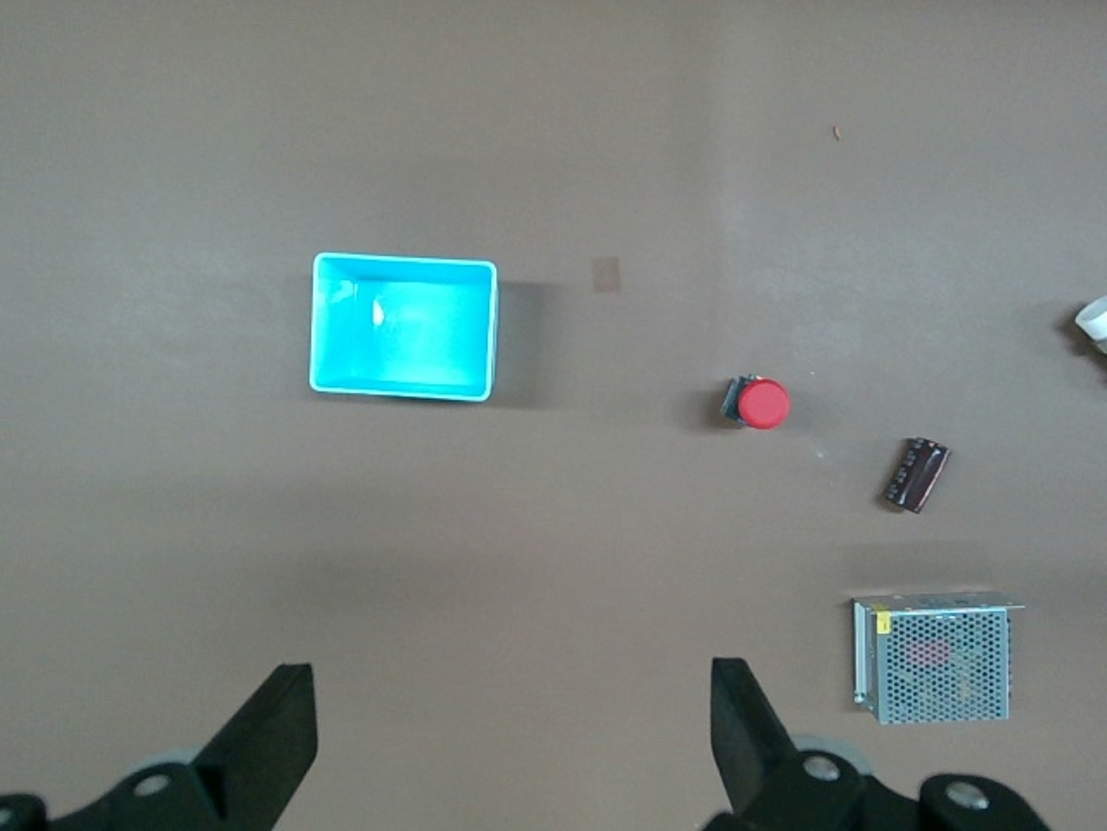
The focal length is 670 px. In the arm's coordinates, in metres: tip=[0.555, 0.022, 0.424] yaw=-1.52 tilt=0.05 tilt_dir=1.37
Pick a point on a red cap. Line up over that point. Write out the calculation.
Red cap: pixel (763, 399)
Spot straight below the gripper: (570, 455)
Gap right in the picture ≈ 0.150 m
Gap up in the picture ≈ 0.051 m
Picture right, in the arm's axes = (cos(yaw), sin(yaw)) = (cos(-1.52), sin(-1.52)) = (0.051, -0.999)
Picture up, in the arm's axes = (-sin(yaw), cos(yaw)) = (0.999, 0.051)
Move = gap right × picture right + gap up × picture up = 0.150 × (0.051, -0.999) + 0.051 × (0.999, 0.051) = (0.059, -0.147) m
Goal = tip + move = (0.555, 0.022) + (0.059, -0.147) = (0.614, -0.125) m
Length of the move = √(0.059² + (-0.147)²) = 0.158 m
Lined up to begin with (within 0.02 m)? 0.158 ≥ 0.02, so no
